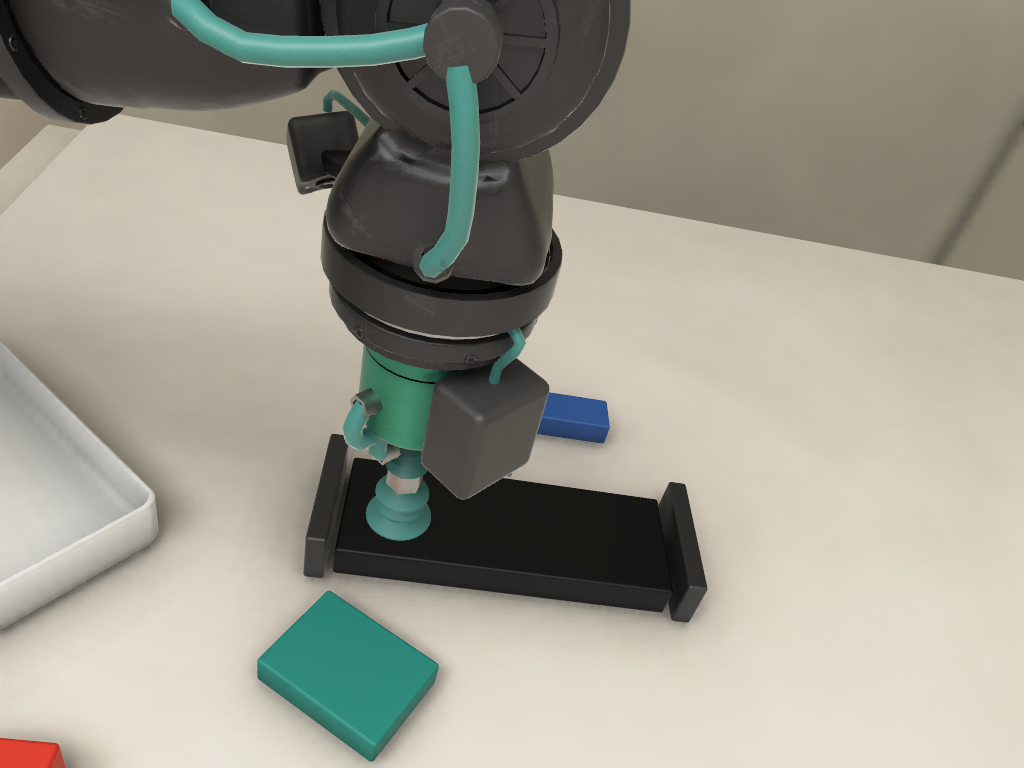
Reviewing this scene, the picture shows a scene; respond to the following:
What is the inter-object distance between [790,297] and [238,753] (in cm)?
65.4

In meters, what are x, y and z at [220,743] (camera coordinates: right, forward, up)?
(-0.139, 0.402, -0.172)

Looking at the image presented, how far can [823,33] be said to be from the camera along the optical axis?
1.565 meters

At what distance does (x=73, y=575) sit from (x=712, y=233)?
70.2cm

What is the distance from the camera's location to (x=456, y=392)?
0.246 m

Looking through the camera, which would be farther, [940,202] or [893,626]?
[940,202]

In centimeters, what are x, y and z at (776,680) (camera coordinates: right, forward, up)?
(15.5, 49.1, -17.3)

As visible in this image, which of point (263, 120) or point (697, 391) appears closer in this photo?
point (697, 391)

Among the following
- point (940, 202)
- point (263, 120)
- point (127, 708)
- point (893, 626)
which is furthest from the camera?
point (940, 202)

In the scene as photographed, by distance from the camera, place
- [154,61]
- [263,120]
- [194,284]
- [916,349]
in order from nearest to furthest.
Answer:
[154,61]
[194,284]
[916,349]
[263,120]

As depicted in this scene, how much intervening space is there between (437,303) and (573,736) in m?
0.307

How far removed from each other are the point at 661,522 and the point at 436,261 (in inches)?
15.29

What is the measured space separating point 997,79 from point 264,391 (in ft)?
5.330

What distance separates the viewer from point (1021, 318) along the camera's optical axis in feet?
2.966

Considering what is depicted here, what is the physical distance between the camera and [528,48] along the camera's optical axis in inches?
6.86

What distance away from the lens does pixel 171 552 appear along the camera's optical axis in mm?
476

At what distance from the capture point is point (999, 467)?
0.693 meters

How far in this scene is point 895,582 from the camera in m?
0.570

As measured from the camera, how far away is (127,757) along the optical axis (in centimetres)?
38.9

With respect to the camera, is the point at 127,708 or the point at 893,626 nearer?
the point at 127,708

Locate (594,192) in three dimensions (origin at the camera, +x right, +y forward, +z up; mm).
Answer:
(174, 1774, 404)

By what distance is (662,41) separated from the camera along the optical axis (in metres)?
1.575

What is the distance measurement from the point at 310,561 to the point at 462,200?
334 mm
